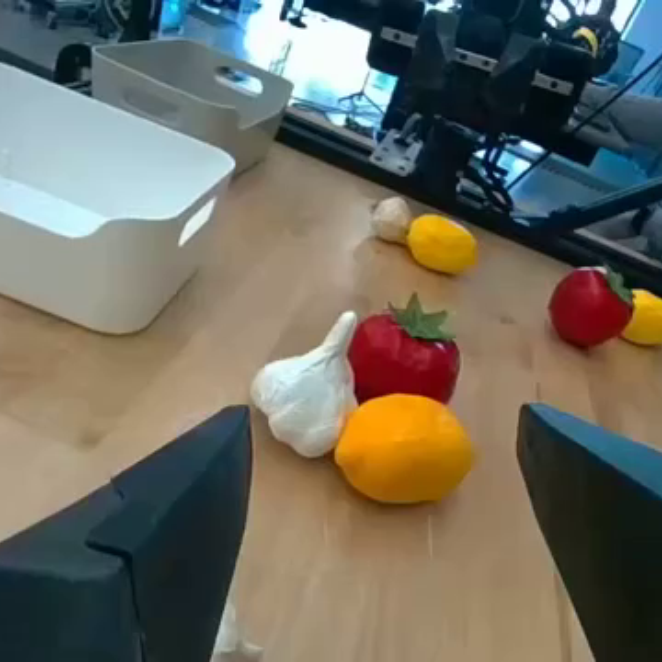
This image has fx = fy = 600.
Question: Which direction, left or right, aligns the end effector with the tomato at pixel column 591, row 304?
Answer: right

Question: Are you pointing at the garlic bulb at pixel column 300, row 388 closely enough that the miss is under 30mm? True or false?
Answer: False.

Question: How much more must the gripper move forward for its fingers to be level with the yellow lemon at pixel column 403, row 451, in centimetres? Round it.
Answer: 15

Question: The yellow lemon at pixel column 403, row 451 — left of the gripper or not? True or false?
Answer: False.

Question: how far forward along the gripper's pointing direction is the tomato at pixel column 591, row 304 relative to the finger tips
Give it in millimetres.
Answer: 384

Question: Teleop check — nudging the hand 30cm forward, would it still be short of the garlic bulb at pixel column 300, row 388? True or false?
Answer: False.

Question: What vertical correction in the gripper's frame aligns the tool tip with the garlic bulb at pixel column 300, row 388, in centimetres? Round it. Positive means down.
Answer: 7

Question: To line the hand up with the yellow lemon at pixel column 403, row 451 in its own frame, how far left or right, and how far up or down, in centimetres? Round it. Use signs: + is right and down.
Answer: (3, 9)

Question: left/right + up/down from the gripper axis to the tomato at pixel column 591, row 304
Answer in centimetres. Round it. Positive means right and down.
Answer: (21, 9)

